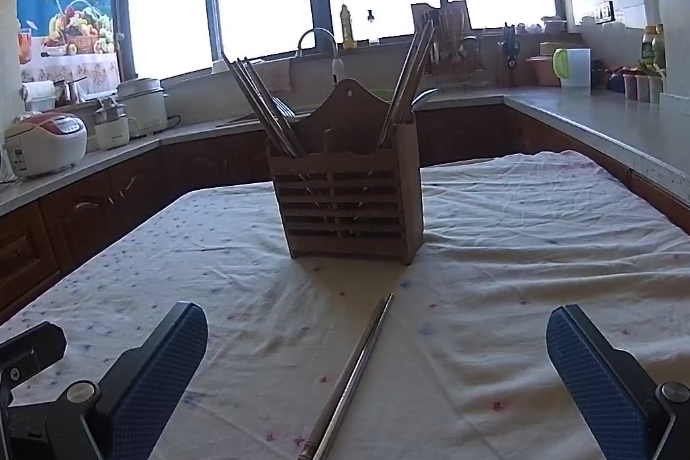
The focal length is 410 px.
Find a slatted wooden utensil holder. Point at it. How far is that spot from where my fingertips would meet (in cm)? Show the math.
Where the fingertips would meet: at (377, 299), depth ≈ 12.9 cm
Slatted wooden utensil holder: at (349, 200), depth ≈ 40.5 cm
Ahead = object depth - fingertip depth = 40.5 - 12.9 = 27.6 cm
Right of the fingertips ≈ -2.6 cm
Down from the fingertips ≈ -2.3 cm
Distance = √(ahead² + right² + down²) = √(27.6² + (-2.6)² + (-2.3)²) = 27.8 cm
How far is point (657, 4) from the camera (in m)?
1.028
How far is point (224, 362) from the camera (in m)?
0.274
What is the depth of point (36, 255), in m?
0.889
